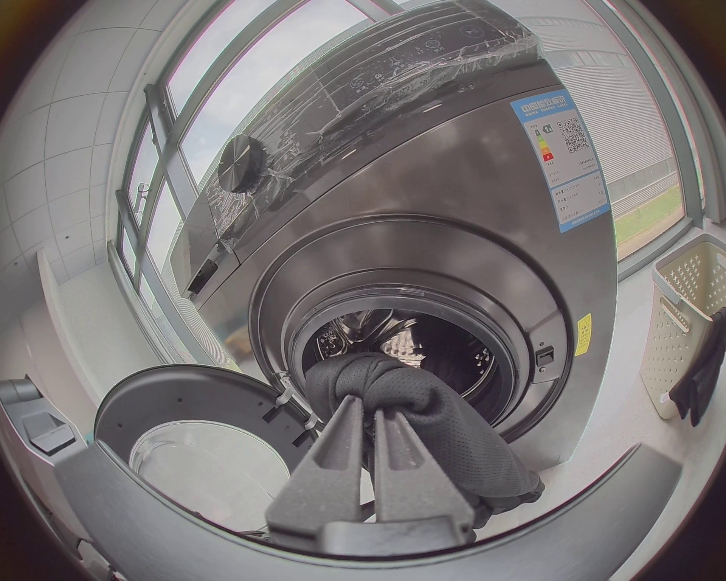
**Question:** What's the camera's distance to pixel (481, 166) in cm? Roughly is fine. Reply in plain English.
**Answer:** Roughly 12 cm from the viewpoint.

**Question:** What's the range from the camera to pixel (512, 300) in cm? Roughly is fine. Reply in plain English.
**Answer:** Approximately 16 cm.

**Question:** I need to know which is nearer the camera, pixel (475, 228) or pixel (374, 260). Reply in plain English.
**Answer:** I'd say pixel (475, 228).

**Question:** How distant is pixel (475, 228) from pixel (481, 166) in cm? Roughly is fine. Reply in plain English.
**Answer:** Just about 5 cm.

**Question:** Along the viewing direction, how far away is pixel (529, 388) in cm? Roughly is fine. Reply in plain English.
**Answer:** Pixel (529, 388) sits about 19 cm away.

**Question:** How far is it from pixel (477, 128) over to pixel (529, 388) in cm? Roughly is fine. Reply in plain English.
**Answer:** My estimate is 29 cm.

